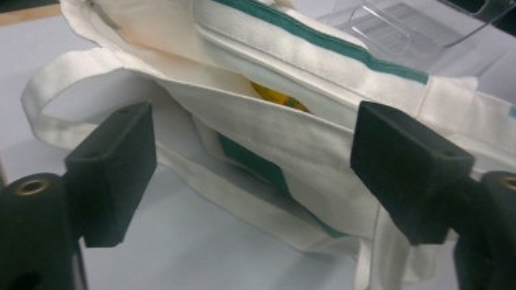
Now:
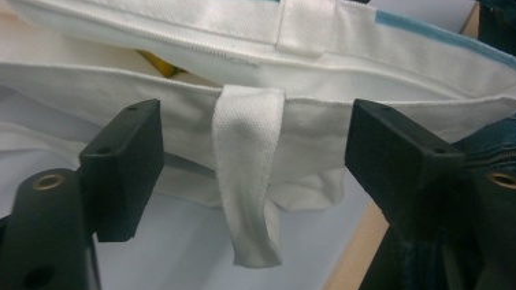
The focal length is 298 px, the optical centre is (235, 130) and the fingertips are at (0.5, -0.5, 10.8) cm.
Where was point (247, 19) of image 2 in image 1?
[397, 93]
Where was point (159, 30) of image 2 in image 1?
[328, 89]
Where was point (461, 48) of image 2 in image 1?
out of view
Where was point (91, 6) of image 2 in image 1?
[278, 61]
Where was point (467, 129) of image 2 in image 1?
out of view
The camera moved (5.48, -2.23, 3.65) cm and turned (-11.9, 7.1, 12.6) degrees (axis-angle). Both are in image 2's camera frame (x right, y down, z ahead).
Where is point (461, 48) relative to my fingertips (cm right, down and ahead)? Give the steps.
In image 1: out of view, so can't triangulate
Depth by eye ≈ 14.3 cm
Right of the camera ≈ 11.0 cm
Down from the camera ≈ -4.0 cm
Offset = (right, down, depth) − fingertips = (11.0, -4.0, 14.3) − (0.5, -0.5, 10.8) = (10.5, -3.5, 3.5) cm
Between the fingers? no
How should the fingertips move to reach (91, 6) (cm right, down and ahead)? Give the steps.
In image 1: (278, 61)
Lens distortion: small
Corrected for the turn = (278, 61) rotated by (11.9, -7.1, -12.6) degrees = (219, -12)
Parallax in x = 219 − 91 = 128 px
Pixels from centre = 219 − 235 = -16 px
Depth = (focal length × move right − pixels from centre × move ahead) / parallax = (298 × 5.48 − (-16) × 3.65) / 128 = (1633.04 − (-58.4)) / 128 = 1691.44 / 128 = 13.2 cm
Right of the camera ≈ -6.5 cm
Down from the camera ≈ -5.6 cm
Offset = (right, down, depth) − fingertips = (-6.5, -5.6, 13.2) − (0.5, -0.5, 10.8) = (-7.0, -5.1, 2.4) cm
Between the fingers? no
